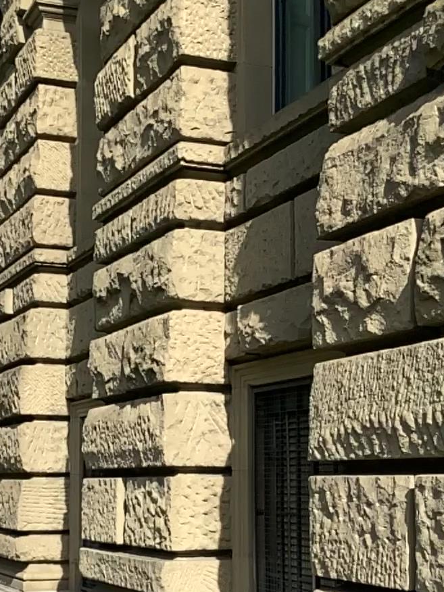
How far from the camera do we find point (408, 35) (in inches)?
181

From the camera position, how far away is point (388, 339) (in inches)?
173

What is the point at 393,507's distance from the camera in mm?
4229

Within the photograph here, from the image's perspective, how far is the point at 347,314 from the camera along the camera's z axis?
15.4 ft

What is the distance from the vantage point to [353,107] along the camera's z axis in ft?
16.2
